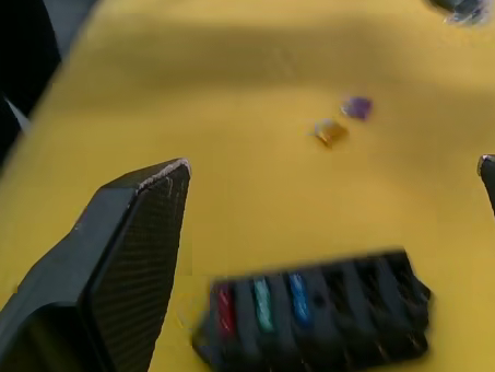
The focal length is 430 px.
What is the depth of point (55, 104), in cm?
28.3
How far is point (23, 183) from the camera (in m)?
0.24
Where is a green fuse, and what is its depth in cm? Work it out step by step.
Pixel: (261, 293)
Edge pixels: (260, 279), (266, 332)
Apparent span = √((266 − 260)² + (332 − 279)²) = 53 px
Physical span ≈ 2.0 cm
Distance from the camera = focal length × physical span / apparent span = 430 × 2.0 / 53 = 16.2 cm
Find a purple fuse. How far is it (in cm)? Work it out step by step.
Pixel: (358, 107)
Edge pixels: (344, 104), (371, 110)
Apparent span = √((371 − 344)² + (110 − 104)²) = 28 px
Physical span ≈ 1.8 cm
Distance from the camera = focal length × physical span / apparent span = 430 × 1.8 / 28 = 27.6 cm
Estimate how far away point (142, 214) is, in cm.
7.4
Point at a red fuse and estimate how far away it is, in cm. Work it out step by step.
Pixel: (225, 300)
Edge pixels: (224, 287), (228, 336)
Apparent span = √((228 − 224)² + (336 − 287)²) = 49 px
Physical span ≈ 1.8 cm
Distance from the camera = focal length × physical span / apparent span = 430 × 1.8 / 49 = 15.8 cm
